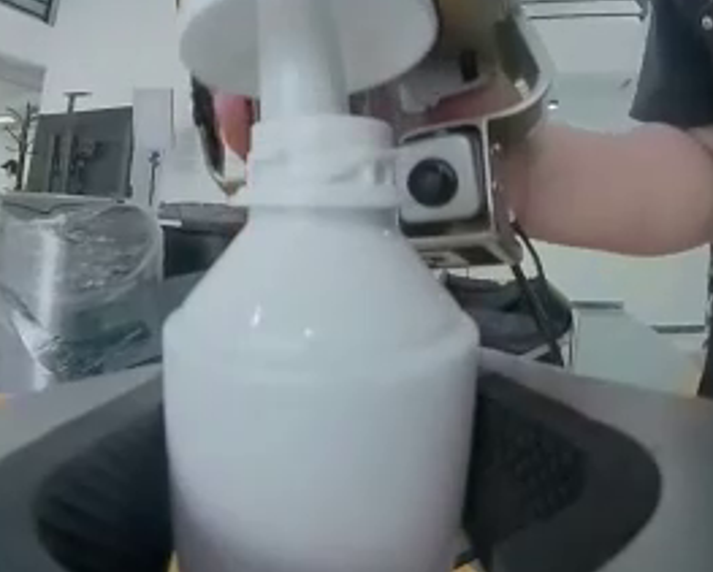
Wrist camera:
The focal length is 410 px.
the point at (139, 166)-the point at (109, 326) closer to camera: point at (109, 326)
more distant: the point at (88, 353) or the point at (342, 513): point at (88, 353)
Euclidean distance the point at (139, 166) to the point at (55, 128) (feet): 3.7
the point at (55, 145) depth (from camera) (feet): 10.2
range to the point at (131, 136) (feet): 10.0
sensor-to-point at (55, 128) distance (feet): 10.2
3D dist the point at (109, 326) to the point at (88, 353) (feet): 0.4
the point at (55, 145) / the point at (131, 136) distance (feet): 3.0
